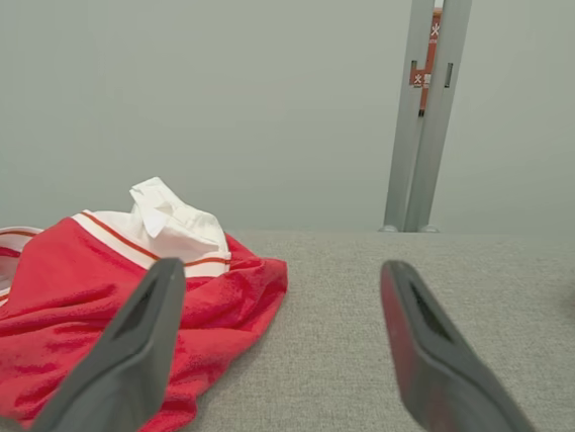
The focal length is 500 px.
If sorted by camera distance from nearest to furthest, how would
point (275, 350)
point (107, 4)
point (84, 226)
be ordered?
point (275, 350), point (84, 226), point (107, 4)

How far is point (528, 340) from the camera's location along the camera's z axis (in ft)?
1.094

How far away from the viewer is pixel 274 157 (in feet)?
2.514

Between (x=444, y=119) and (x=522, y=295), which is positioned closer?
(x=522, y=295)

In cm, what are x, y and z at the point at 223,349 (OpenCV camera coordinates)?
(-3.7, 7.7, 27.7)

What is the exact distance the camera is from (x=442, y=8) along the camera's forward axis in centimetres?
70.2

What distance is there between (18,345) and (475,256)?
37.3 centimetres

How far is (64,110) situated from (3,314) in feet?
1.725

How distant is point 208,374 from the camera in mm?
268

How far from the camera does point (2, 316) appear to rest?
0.274 metres

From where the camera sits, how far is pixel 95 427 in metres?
0.066

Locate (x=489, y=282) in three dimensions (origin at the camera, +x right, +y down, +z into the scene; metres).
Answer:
(0.165, 0.055, 0.405)

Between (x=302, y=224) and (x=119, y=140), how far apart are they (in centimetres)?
31.6

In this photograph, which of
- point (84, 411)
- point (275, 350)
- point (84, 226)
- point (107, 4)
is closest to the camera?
point (84, 411)

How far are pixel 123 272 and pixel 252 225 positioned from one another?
0.482 meters

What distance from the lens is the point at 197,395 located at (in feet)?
0.823

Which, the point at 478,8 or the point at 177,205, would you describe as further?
the point at 478,8

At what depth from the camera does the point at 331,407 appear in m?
0.273

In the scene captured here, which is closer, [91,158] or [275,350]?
[275,350]

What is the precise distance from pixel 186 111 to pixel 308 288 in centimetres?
44.1

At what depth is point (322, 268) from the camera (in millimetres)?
414

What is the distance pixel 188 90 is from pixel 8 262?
427 millimetres

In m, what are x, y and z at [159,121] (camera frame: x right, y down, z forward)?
(-0.192, -0.141, 0.738)
